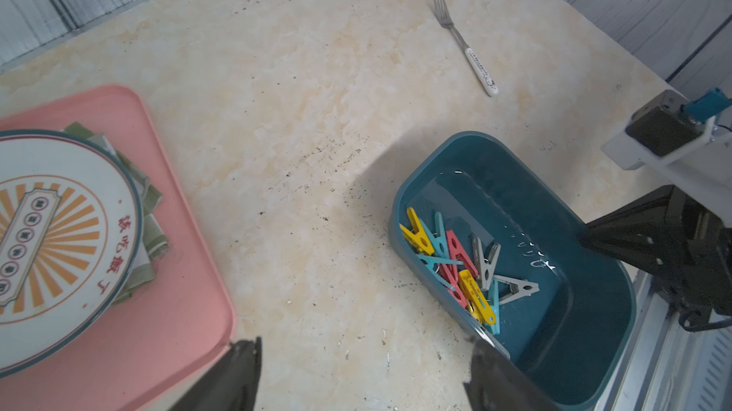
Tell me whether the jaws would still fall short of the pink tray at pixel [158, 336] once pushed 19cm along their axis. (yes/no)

No.

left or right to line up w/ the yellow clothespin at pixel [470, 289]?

Right.

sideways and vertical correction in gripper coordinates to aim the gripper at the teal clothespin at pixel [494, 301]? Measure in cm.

Right by 15.4cm, down by 14.6cm.

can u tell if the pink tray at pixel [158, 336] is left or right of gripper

Left.

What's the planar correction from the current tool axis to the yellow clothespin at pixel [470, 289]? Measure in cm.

Right by 12.4cm, down by 12.9cm.

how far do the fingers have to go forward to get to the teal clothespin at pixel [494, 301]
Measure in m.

Approx. 0.153m.

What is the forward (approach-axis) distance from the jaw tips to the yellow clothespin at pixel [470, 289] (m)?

Approx. 0.152m.

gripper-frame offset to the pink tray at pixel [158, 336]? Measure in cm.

Left by 17.7cm, down by 13.2cm, forward by 10.1cm.

